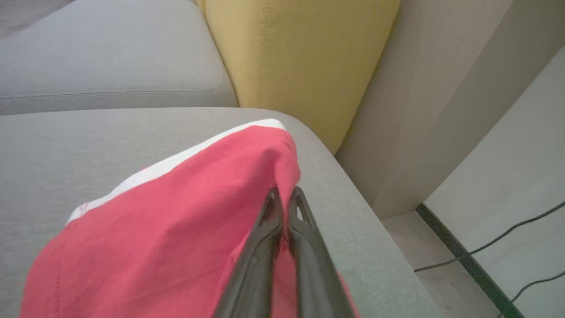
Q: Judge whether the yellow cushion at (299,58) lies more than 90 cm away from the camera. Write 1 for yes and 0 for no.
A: 0
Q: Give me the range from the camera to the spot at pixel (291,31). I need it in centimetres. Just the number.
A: 40.0
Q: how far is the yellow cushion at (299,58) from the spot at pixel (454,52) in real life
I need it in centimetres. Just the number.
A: 28.2
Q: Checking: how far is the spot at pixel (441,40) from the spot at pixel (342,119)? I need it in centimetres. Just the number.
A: 25.1
